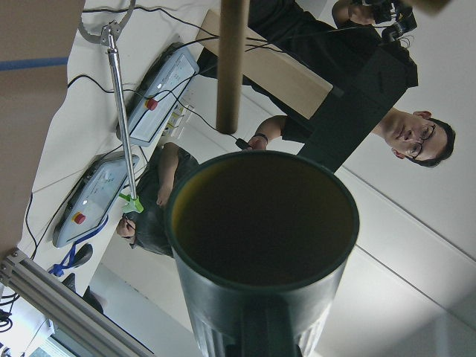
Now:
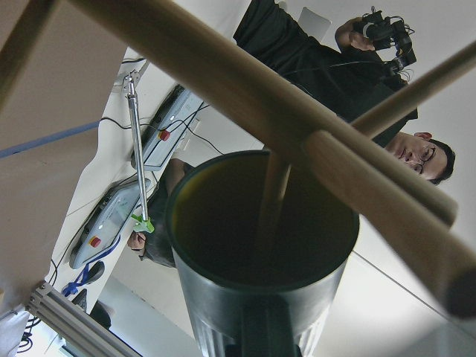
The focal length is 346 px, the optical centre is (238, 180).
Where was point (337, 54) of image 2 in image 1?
[333, 30]
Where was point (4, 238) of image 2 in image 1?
out of view
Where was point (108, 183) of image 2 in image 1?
[92, 155]
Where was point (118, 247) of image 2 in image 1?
[106, 229]
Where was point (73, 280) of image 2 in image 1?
[58, 262]
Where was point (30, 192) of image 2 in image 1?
out of view
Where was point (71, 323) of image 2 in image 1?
[46, 293]
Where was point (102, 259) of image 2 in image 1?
[89, 241]
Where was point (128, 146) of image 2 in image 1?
[112, 114]
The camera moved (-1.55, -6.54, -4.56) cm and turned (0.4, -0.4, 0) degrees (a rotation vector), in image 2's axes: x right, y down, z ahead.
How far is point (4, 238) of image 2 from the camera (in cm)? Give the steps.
Same point in image 1: out of view, so can't triangulate
Estimated depth ≈ 44.4 cm
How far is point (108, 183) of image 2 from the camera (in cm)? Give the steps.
Same point in image 1: (92, 155)
Lens distortion: small
With the camera's turn undone = (92, 155) rotated by (-0.4, 0.4, 0) degrees = (95, 157)
Parallax in y = 157 - 183 = -26 px
Pixels from centre = 157 - 180 = -23 px
Depth = (focal length · move down - pixels from centre · move ahead) / parallax = (346 · (-6.54) - (-23) · (-4.56)) / (-26) = (-2262.84 - 104.88) / (-26) = -2367.72 / (-26) = 91.1 cm
